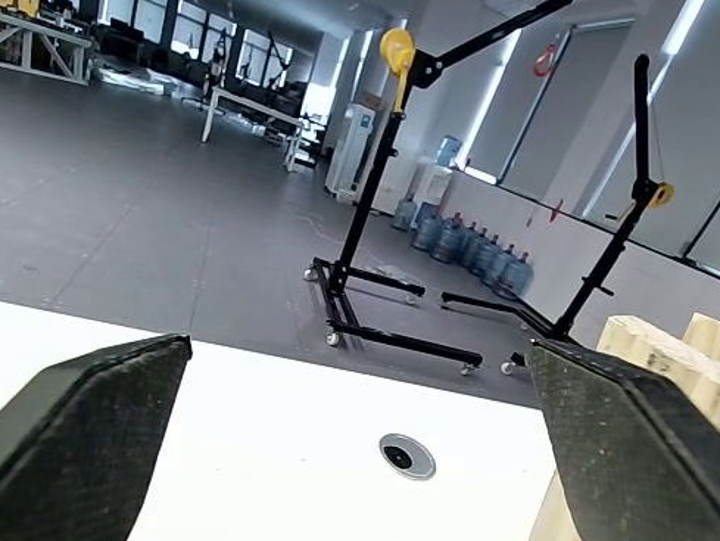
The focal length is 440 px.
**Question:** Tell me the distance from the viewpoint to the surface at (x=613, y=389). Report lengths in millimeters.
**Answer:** 69 millimeters

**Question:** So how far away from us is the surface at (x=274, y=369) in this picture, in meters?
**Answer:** 0.455 meters

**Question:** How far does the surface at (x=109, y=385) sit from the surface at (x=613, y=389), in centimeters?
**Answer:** 8.0 centimeters

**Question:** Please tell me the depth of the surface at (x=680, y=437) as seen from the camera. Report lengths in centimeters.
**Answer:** 5.8 centimeters

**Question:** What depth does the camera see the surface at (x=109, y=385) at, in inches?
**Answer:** 2.8 inches

